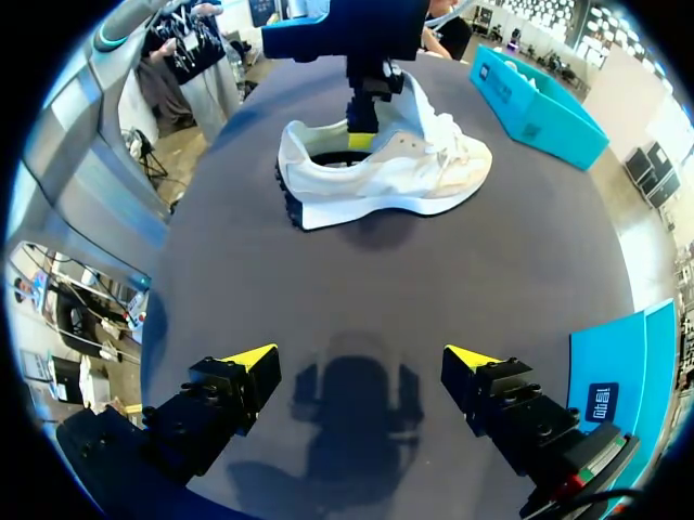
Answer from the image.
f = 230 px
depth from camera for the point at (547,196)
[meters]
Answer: 0.308 meters
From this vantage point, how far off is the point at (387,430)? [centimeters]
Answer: 19.3 centimeters
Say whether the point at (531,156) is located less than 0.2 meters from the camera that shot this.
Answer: No
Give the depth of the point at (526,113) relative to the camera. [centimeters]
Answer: 29.3 centimeters
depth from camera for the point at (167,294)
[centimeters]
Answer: 24.0 centimeters
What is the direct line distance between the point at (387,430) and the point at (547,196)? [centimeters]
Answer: 45.5 centimeters
